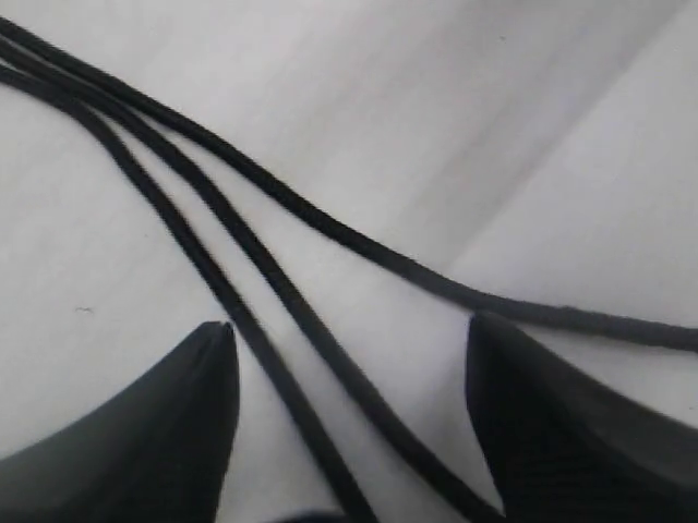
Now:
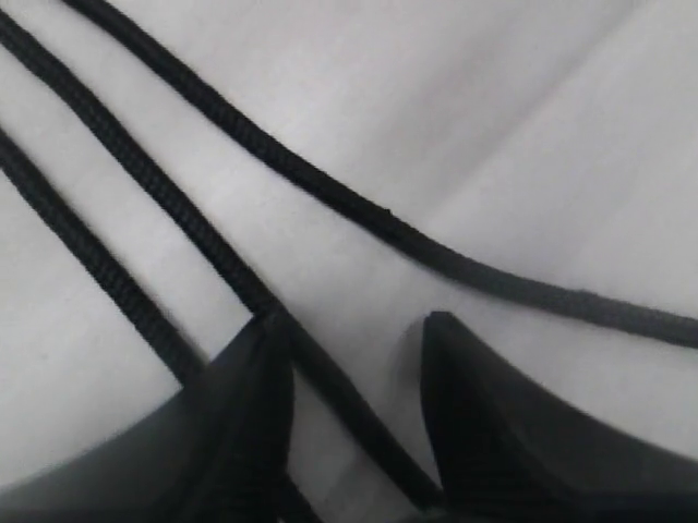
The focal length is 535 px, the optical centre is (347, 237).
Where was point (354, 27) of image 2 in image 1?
[381, 136]
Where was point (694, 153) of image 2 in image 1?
[650, 200]
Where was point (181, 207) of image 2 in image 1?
[267, 269]
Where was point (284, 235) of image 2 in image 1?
[340, 284]
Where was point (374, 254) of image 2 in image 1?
[407, 293]
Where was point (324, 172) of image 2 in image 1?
[366, 237]
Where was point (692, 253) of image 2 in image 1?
[660, 276]
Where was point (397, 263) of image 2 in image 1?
[425, 299]
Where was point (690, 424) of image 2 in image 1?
[679, 414]
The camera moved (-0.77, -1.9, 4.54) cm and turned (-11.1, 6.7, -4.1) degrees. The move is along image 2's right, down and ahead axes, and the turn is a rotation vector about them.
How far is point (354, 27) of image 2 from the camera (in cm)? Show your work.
Same point in image 1: (381, 136)
Lens distortion: small
With the camera's turn undone = (381, 136) rotated by (11.1, -6.7, 4.1) degrees = (330, 24)
Parallax in x = 330 − 354 = -24 px
Pixels from centre = 330 − 347 = -17 px
Depth = (focal length × move right − pixels from centre × move ahead) / parallax = (535 × (-0.77) − (-17) × 4.54) / (-24) = (-411.95 − (-77.18)) / (-24) = -334.77 / (-24) = 13.9 cm
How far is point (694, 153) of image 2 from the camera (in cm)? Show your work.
Same point in image 1: (650, 200)
Lens distortion: small
With the camera's turn undone = (650, 200) rotated by (11.1, -6.7, 4.1) degrees = (585, 118)
Parallax in x = 585 − 694 = -109 px
Pixels from centre = 585 − 347 = 238 px
Depth = (focal length × move right − pixels from centre × move ahead) / parallax = (535 × (-0.77) − 238 × 4.54) / (-109) = (-411.95 − 1080.52) / (-109) = -1492.47 / (-109) = 13.7 cm
